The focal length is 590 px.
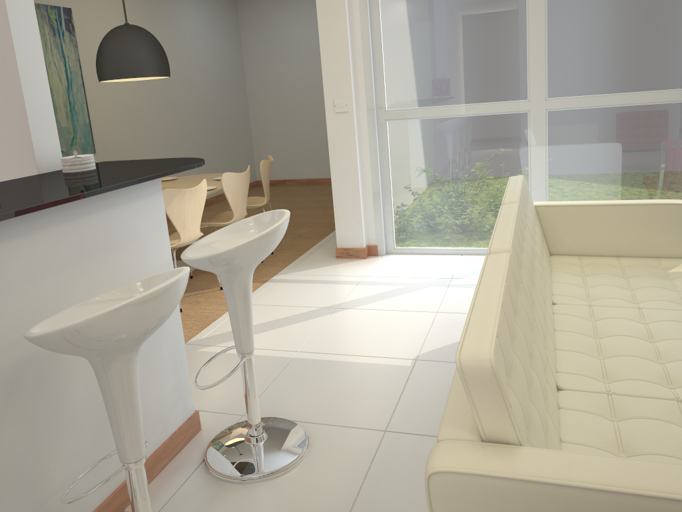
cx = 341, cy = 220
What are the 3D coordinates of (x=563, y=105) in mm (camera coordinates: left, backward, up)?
(-1730, -4579, 901)

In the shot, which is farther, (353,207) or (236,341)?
(353,207)

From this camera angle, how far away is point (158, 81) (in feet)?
24.7

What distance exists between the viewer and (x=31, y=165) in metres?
2.64

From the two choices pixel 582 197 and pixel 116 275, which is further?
pixel 582 197

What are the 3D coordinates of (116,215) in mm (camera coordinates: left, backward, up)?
(837, -2201, 20)

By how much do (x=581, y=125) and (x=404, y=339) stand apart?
2341 mm

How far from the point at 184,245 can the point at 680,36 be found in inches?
154

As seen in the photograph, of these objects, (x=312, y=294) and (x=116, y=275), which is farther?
(x=312, y=294)

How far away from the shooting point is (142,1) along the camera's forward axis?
7.23 m

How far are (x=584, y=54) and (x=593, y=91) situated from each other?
11.2 inches

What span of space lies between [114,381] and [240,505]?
2.81 feet

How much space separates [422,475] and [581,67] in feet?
11.3

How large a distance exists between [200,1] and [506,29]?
5363 mm

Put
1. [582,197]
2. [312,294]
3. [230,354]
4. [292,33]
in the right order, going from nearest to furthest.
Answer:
1. [230,354]
2. [312,294]
3. [582,197]
4. [292,33]

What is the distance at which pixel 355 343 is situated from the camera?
11.5 feet

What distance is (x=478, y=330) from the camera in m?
1.31

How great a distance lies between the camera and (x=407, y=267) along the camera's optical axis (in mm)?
4872

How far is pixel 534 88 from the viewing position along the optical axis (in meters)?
4.62

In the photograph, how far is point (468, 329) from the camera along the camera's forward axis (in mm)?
1324

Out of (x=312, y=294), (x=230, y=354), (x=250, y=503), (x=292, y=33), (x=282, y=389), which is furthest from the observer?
(x=292, y=33)

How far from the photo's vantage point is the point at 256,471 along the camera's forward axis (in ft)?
7.64

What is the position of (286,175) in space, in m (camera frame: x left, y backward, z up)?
(0.91, -9.91, 0.77)
